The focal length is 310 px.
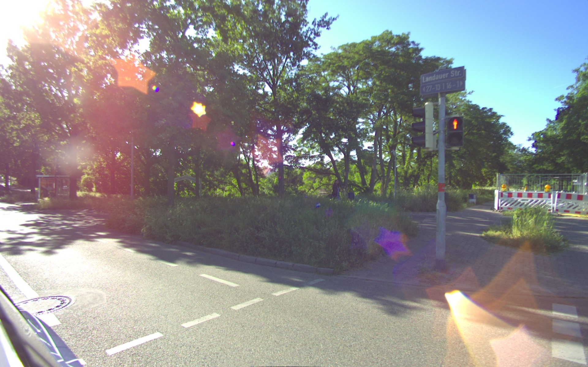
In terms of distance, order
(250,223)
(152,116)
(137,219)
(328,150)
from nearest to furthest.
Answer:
(250,223) → (137,219) → (152,116) → (328,150)

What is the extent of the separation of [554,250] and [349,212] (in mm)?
4407

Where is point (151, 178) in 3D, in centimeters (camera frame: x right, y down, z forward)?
(-1584, -49, 3516)

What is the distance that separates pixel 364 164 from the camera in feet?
102

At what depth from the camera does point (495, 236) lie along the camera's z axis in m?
7.72

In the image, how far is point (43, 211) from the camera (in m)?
19.5

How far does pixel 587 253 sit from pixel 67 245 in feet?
39.1

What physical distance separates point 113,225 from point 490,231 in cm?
1213

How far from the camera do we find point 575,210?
13.9 m

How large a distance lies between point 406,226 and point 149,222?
7477mm

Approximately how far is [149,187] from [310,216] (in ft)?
105

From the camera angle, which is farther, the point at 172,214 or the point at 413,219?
the point at 172,214

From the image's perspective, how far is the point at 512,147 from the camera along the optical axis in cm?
6118

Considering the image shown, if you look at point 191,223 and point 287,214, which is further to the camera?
point 191,223

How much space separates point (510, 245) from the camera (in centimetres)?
714

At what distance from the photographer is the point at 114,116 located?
446 inches

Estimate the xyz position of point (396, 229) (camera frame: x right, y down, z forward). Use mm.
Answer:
(2676, 1140, 7628)

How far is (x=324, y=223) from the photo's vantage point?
22.6ft

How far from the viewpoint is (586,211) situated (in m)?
13.7

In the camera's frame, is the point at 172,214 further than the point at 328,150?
No

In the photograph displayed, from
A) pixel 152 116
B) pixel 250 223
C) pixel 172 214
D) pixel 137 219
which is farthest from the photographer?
pixel 152 116

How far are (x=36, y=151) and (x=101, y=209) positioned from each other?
694 inches

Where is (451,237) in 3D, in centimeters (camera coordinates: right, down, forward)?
(423, 139, 795)
